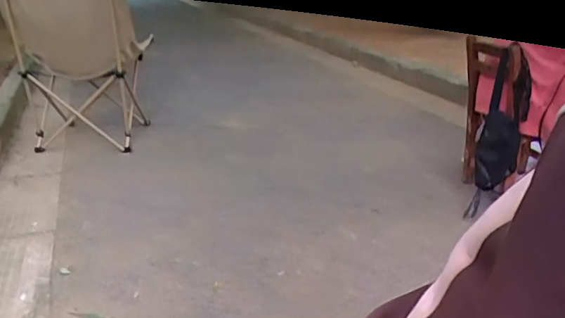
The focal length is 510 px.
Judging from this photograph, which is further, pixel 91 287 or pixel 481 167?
pixel 481 167

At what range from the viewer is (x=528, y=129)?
1.67 m

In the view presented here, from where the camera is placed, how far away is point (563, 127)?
21.1cm

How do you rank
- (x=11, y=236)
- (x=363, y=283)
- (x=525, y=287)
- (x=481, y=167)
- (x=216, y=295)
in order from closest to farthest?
(x=525, y=287), (x=363, y=283), (x=216, y=295), (x=481, y=167), (x=11, y=236)

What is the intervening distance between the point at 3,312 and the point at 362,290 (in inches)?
40.75

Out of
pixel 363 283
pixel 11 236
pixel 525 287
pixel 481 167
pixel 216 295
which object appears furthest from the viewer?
pixel 11 236

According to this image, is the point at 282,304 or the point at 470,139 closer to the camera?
the point at 282,304

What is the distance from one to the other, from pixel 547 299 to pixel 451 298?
66 mm

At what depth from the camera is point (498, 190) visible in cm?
184.5

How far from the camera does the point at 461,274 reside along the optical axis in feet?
0.82

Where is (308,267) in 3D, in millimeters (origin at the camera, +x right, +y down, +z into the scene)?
(84, 356, 1678)

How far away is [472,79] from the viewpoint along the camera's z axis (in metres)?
1.74

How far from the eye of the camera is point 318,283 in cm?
160.3

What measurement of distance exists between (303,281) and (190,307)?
358 millimetres

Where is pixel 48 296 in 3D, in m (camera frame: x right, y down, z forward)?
(-0.714, 0.420, 1.563)

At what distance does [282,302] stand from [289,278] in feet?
0.44

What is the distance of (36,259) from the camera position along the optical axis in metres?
1.82

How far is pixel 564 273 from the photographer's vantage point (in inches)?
7.26

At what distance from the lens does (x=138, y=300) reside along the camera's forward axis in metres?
1.59

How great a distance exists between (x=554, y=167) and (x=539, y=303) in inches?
2.17

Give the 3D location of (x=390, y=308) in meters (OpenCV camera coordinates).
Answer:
(0.067, 0.093, 0.319)

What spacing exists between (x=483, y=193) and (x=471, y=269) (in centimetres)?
174.7

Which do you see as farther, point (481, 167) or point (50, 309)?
point (481, 167)
